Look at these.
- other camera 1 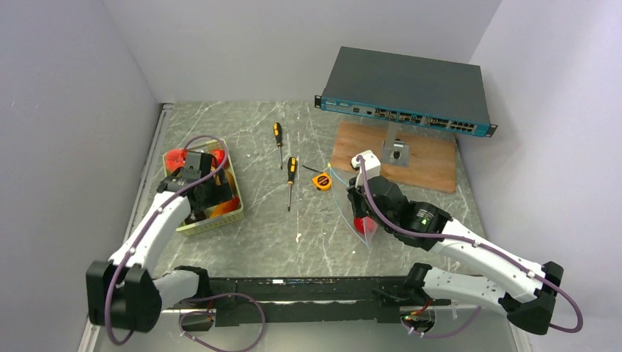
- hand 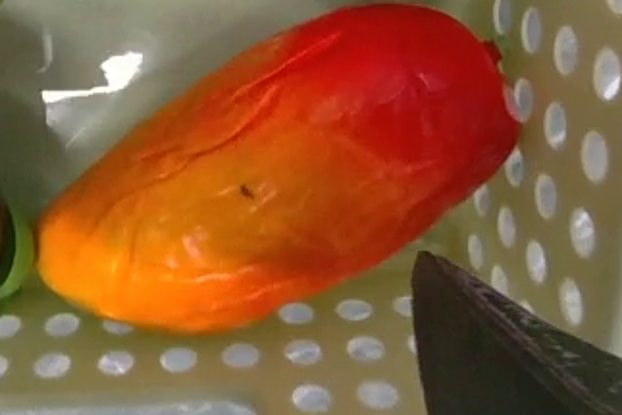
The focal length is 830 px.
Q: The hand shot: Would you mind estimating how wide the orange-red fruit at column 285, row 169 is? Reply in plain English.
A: The width across the orange-red fruit at column 285, row 169 works out to 52 millimeters.
